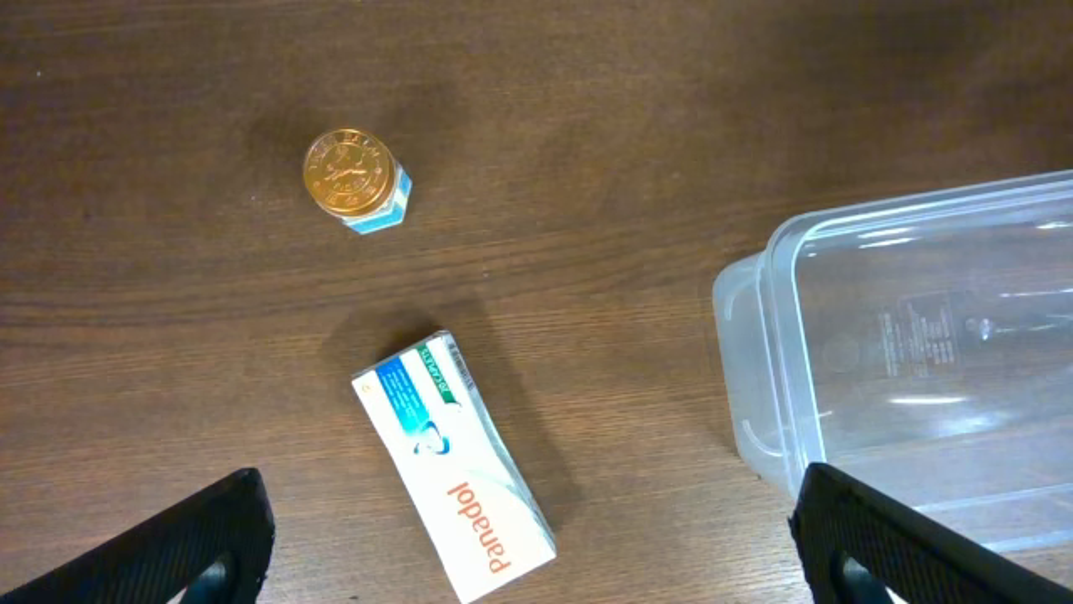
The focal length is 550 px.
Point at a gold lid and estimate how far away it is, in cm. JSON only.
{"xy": [347, 168], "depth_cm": 24.1}
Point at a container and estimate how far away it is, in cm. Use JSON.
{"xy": [896, 311], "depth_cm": 29.8}
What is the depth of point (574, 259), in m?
0.294
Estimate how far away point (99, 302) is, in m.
0.285
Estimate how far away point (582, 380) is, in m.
0.290
